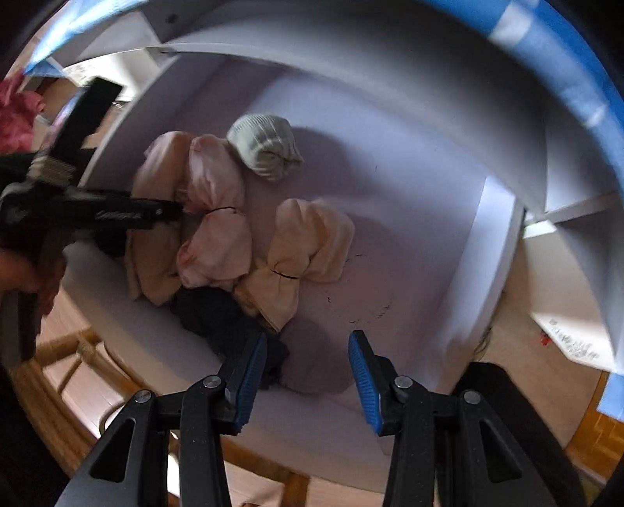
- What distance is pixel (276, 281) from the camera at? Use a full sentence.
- Seen from the camera, pixel (276, 281) lies at a depth of 21.4 centimeters.
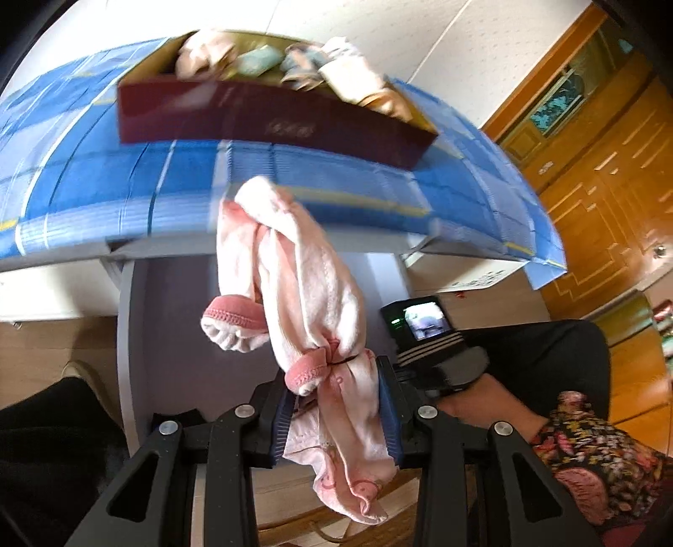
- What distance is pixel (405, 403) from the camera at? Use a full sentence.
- Seen from the camera, pixel (405, 403) lies at a depth of 8.0 centimeters.
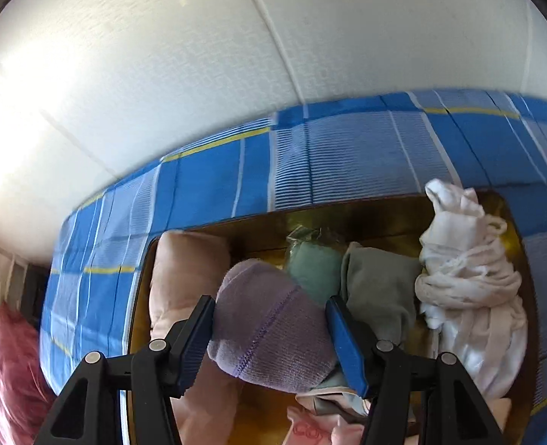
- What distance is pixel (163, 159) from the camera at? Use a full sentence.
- Seen from the camera, pixel (163, 159) lies at a depth of 32.2 centimeters.
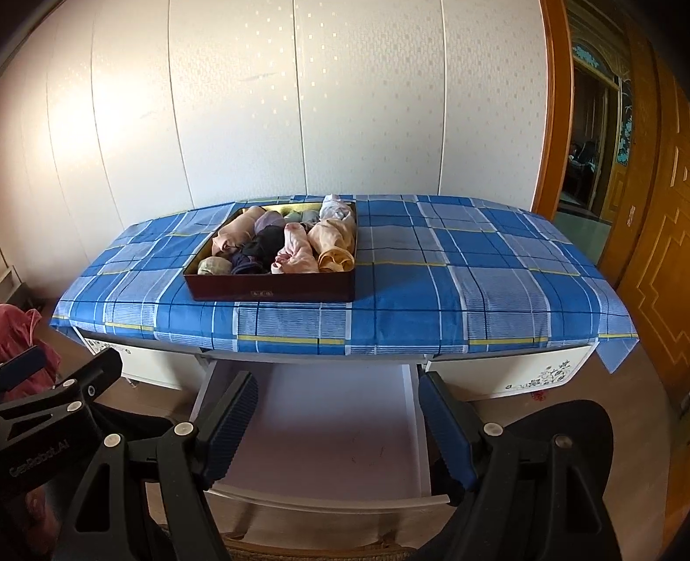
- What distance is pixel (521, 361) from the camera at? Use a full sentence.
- Seen from the camera, pixel (521, 361) lies at a depth of 49.6 centimeters.
